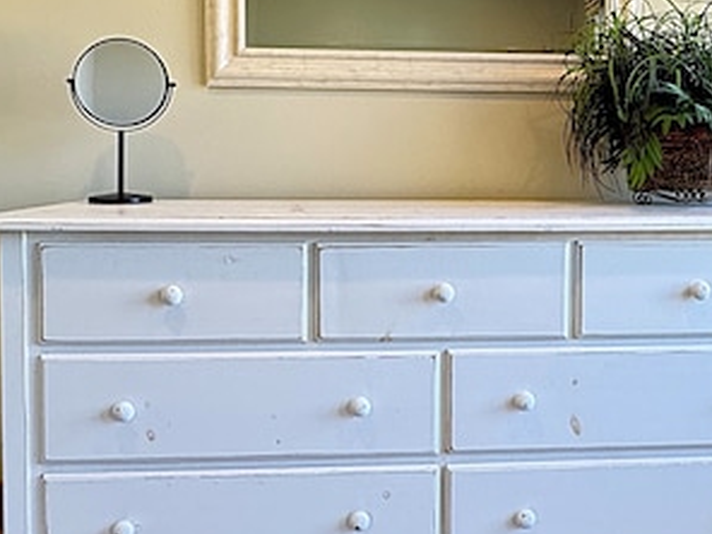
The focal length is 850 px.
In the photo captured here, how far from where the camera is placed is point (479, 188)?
7.05 ft

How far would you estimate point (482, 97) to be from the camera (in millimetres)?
2126

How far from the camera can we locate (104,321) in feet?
5.26

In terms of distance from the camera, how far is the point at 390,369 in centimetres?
162

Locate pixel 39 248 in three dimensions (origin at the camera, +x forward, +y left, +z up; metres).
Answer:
(1.59, 0.57, 0.04)

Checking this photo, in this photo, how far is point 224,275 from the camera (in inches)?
62.9

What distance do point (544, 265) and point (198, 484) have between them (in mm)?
773

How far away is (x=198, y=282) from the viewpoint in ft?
5.24

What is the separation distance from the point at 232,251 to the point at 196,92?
0.68 meters

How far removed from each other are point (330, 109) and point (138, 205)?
555 mm

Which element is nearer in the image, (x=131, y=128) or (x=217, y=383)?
(x=217, y=383)

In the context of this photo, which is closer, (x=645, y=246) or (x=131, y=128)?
(x=645, y=246)

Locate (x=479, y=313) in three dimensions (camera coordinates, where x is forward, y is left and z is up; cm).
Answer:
(161, -24, -9)

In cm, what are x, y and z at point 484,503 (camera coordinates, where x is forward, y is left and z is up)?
(165, -25, -46)

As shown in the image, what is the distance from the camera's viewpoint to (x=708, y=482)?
5.43ft

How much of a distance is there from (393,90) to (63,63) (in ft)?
2.65

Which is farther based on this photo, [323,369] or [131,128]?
[131,128]

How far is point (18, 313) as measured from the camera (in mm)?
1596

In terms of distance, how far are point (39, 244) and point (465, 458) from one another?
34.8 inches

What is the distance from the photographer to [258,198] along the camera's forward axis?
2.13 m

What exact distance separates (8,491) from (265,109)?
103 cm
